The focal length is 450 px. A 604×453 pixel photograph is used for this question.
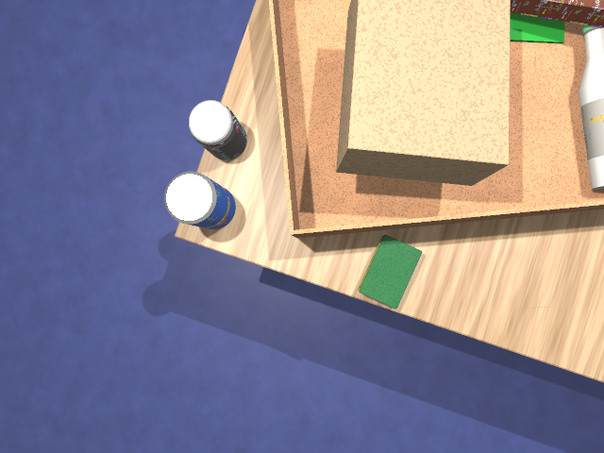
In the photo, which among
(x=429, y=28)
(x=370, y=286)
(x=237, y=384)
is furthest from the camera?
(x=237, y=384)

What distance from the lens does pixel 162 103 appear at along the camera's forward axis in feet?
4.729

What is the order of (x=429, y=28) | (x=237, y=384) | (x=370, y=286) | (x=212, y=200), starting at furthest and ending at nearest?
1. (x=237, y=384)
2. (x=370, y=286)
3. (x=212, y=200)
4. (x=429, y=28)

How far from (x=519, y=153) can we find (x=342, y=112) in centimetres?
28.6

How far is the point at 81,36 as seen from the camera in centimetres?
147.3

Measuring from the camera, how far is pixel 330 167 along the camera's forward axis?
66.9cm

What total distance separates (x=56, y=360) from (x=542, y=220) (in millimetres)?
1412

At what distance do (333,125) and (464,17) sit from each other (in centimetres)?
23.3

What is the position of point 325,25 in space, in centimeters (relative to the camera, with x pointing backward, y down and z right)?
(-68.4, -30.4, 3.5)

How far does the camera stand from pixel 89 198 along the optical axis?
1437 mm

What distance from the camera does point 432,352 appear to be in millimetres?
1340

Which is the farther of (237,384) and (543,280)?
(237,384)

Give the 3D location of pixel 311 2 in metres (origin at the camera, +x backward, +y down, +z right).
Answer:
(-0.687, -0.340, 0.015)

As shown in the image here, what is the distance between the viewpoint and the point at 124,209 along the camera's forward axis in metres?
1.427

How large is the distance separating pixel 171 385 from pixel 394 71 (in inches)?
47.88

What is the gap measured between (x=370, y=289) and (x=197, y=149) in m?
0.961

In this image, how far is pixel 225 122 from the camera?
1.904 ft

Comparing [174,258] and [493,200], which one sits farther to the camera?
[174,258]

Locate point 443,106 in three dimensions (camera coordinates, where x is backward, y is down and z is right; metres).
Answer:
(-0.482, -0.128, 0.150)

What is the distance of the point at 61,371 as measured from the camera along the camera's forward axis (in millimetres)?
1407

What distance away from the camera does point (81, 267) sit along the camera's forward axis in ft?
4.673

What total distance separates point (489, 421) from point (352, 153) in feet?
3.818
